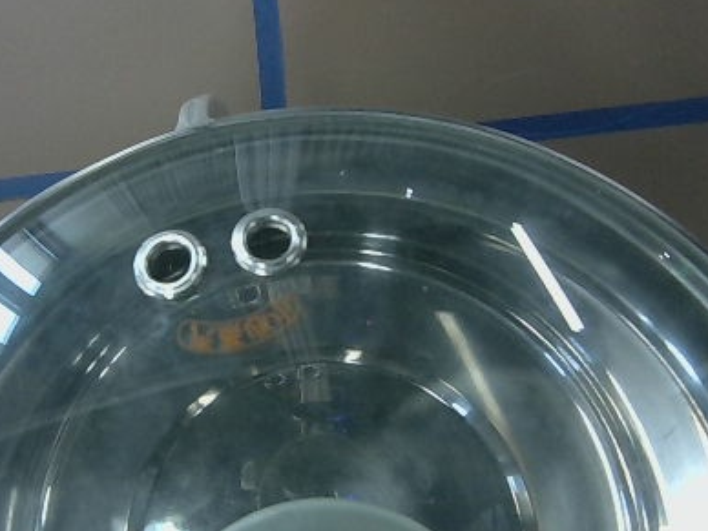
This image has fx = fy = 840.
**Question:** From the camera's point of view, which is nearer: pixel column 553, row 207 or pixel column 227, row 106?
**Answer:** Between pixel column 553, row 207 and pixel column 227, row 106, the one more in the foreground is pixel column 553, row 207.

**Question:** I wonder if pixel column 137, row 254 is further away from the camera than pixel column 486, row 13.
**Answer:** no

**Question:** Please report the distance between the lens and pixel column 55, row 62.
**Answer:** Pixel column 55, row 62 appears at a camera distance of 33.0 cm.

**Question:** So how far is pixel column 351, row 42 from pixel column 55, row 62?
**Answer:** From pixel column 351, row 42 to pixel column 55, row 62 it is 11.8 cm.

